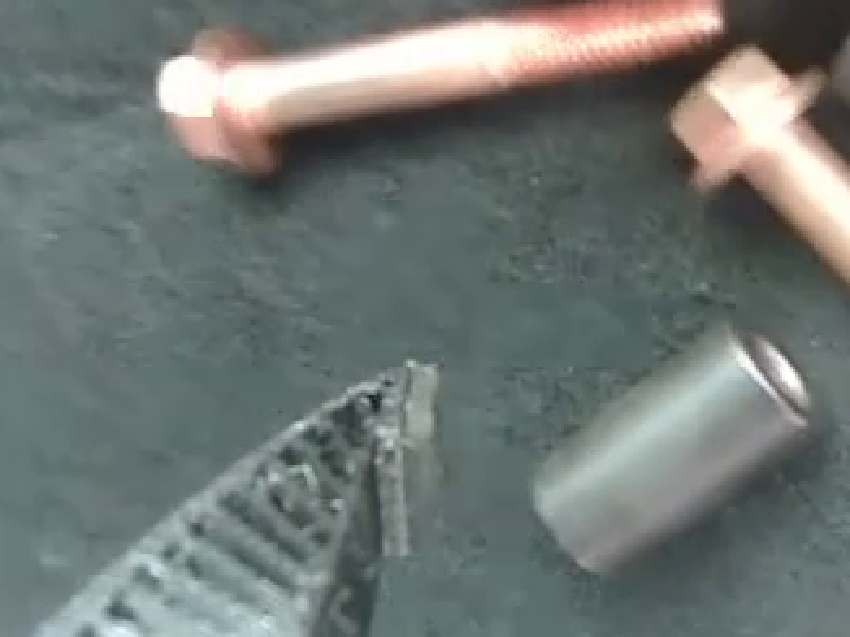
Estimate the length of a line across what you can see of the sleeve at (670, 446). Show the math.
Actual size ≈ 1.7 cm
Edge pixels: (629, 389), (714, 507)
Size in pixels = √((714 − 629)² + (507 − 389)²) = 145 px
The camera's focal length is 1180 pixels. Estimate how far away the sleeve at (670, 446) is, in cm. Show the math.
Distance from the camera = focal length × actual size / size in pixels = 1180 × 1.7 / 145 = 13.8 cm
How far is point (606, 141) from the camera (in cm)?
16.7
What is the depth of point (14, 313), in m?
0.216
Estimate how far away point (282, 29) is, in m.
0.190
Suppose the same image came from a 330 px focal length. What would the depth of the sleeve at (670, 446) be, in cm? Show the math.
Distance from the camera = focal length × actual size / size in pixels = 330 × 1.7 / 145 = 3.9 cm
